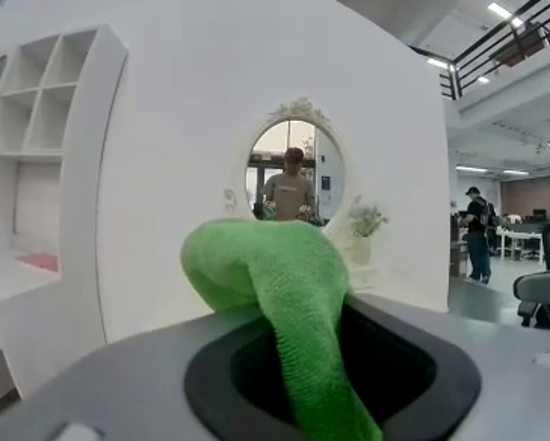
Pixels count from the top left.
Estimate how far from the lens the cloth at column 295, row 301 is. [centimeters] 7.4 centimeters
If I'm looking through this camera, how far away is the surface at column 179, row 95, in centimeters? 103.7 centimeters
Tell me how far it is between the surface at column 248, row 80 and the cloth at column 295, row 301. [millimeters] 1205 millimeters
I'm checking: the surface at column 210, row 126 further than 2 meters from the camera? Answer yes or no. No
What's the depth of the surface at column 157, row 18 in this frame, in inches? 39.7 inches
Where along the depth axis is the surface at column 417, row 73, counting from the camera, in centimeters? 106.7 centimeters
